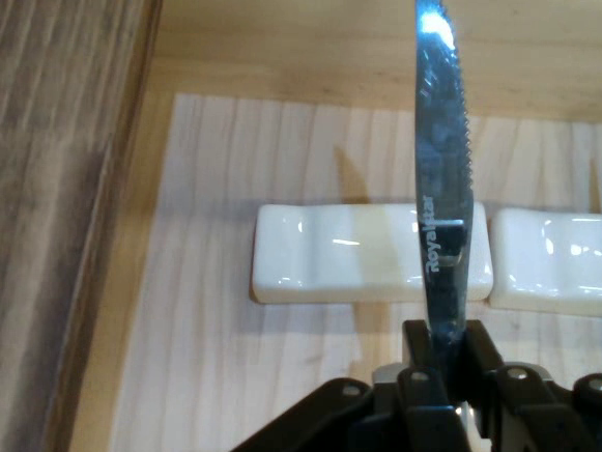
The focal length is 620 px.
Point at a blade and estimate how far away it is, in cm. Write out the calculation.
Location: (442, 165)
Endpoints: (416, 192), (471, 189)
Apparent span = √((471 - 416)² + (192 - 189)²) = 55 px
Real span ≈ 1.4 cm
Depth = focal length × real span / apparent span = 620 × 1.4 / 55 = 15.8 cm
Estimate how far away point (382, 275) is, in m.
0.275
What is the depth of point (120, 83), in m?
0.202
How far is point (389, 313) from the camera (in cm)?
28.8
